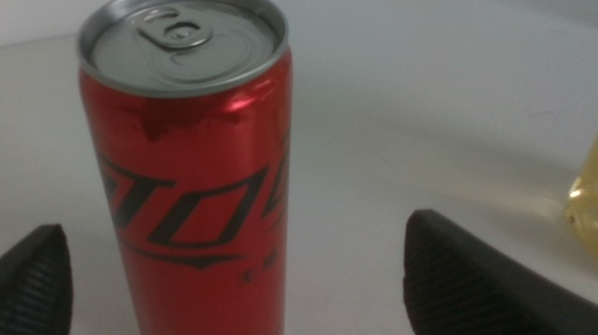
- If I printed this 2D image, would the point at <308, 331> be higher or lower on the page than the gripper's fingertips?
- Lower
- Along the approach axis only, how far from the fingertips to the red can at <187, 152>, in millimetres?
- Approx. 18 millimetres
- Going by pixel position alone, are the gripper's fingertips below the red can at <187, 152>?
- Yes
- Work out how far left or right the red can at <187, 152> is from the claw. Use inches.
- 0.5 inches to the left
